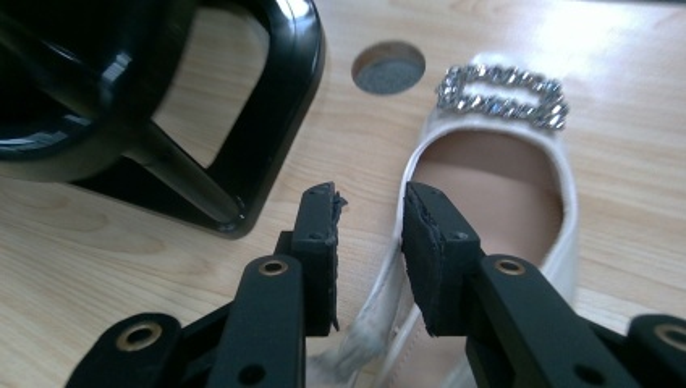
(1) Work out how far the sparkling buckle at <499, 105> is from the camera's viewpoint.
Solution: ~0.154 m
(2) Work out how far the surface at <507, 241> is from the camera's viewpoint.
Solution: ~0.171 m
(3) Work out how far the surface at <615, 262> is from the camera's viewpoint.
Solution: ~0.160 m
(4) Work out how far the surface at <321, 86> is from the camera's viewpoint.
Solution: ~0.242 m
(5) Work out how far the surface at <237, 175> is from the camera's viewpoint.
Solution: ~0.207 m
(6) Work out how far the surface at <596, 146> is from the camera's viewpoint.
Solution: ~0.185 m
